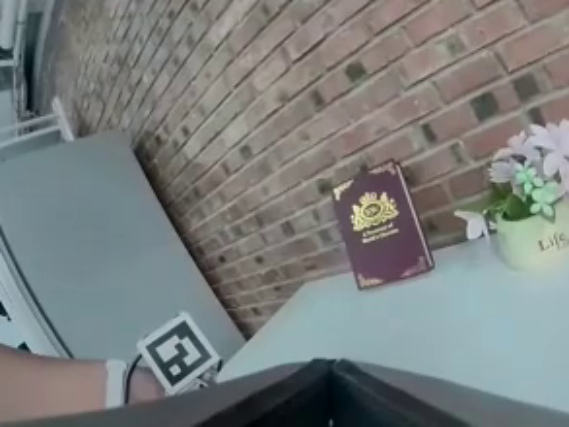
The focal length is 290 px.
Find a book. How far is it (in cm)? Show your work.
Pixel: (375, 212)
Edges: (364, 174), (397, 279)
Size in pixels = sqrt((397 - 364)^2 + (279 - 174)^2) = 110 px
True size ≈ 21.3 cm
Depth = focal length * true size / size in pixels = 290 * 21.3 / 110 = 56.2 cm
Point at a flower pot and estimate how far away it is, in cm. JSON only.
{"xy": [535, 243], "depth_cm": 35.0}
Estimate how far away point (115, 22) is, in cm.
82.5
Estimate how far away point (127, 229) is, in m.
0.83
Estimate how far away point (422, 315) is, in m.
0.42
